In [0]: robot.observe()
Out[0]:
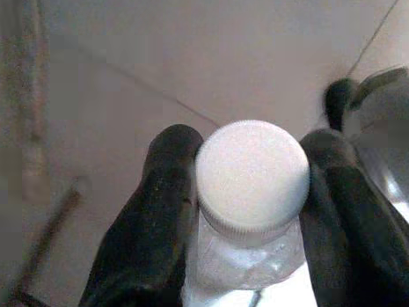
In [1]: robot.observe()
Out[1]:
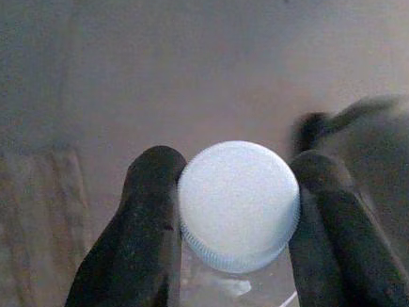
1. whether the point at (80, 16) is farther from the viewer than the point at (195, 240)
Yes
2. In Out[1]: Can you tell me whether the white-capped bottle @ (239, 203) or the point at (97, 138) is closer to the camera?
The white-capped bottle @ (239, 203)
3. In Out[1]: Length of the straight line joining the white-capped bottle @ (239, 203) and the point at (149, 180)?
Approximately 20 millimetres
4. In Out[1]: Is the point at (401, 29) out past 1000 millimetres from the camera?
No
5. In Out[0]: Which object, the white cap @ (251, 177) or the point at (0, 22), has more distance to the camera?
The point at (0, 22)
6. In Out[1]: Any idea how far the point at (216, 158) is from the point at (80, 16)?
Approximately 615 millimetres
